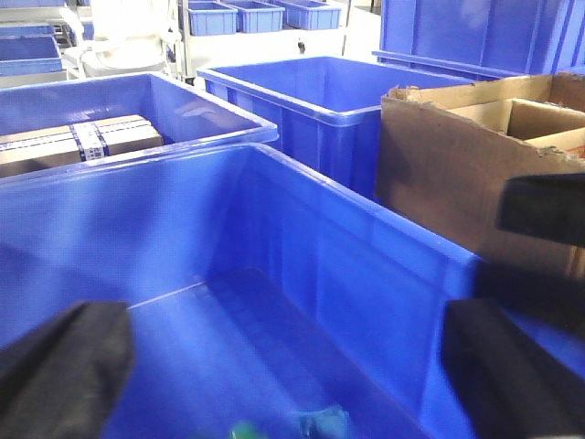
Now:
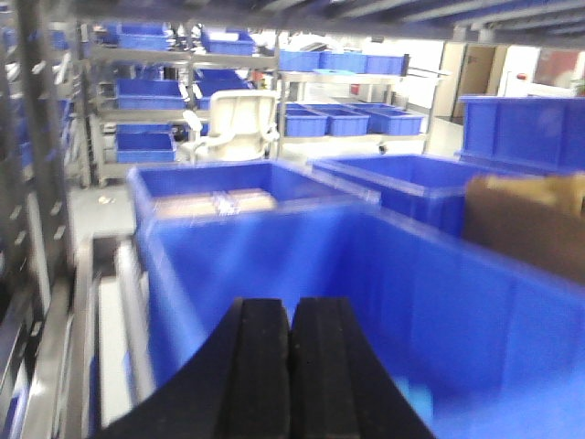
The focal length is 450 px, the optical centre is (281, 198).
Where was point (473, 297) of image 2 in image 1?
[389, 273]
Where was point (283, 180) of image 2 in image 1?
[168, 101]
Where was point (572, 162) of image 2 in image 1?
[497, 61]
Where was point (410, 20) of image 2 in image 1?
out of view
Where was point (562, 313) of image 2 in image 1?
hidden
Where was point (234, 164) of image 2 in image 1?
[101, 82]
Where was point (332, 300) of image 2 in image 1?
on the gripper
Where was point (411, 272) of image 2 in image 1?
[314, 232]
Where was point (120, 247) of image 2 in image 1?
out of view
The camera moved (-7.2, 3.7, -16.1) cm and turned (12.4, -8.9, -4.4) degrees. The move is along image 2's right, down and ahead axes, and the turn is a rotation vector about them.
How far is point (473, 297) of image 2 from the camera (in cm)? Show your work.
Match in image 1: (389, 273)
Lens distortion: small
Corrected for the turn = (389, 273) rotated by (-12.4, 8.9, 4.4) degrees = (466, 398)
Parallax in y = 398 - 297 = 101 px
Pixels from centre = 398 - 198 = 200 px
Depth = (focal length * move down - pixels from centre * move ahead) / parallax = (450 * 3.7 - 200 * (-16.1)) / 101 = (1665 - (-3220)) / 101 = 4885 / 101 = 48.4 cm
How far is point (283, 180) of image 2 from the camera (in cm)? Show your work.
Match in image 1: (168, 101)
Lens distortion: small
Corrected for the turn = (168, 101) rotated by (-12.4, 8.9, 4.4) degrees = (246, 196)
Parallax in x = 246 - 283 = -37 px
Pixels from centre = 246 - 281 = -35 px
Depth = (focal length * move right - pixels from centre * move ahead) / parallax = (450 * (-7.2) - (-35) * (-16.1)) / (-37) = (-3240 - 563.5) / (-37) = -3803.5 / (-37) = 102.8 cm
